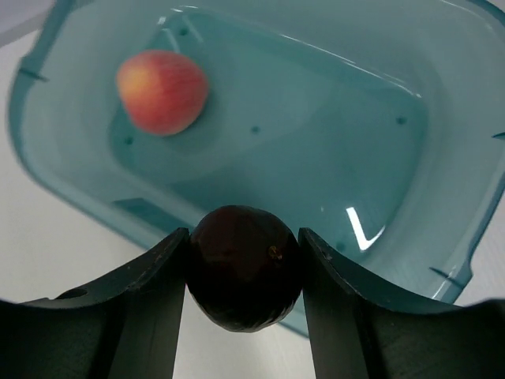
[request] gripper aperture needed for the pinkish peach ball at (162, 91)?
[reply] 7.3 cm.
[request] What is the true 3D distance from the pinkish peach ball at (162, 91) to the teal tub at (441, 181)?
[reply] 24.9 cm.
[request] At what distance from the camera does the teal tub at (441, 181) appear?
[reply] 26.9 cm.
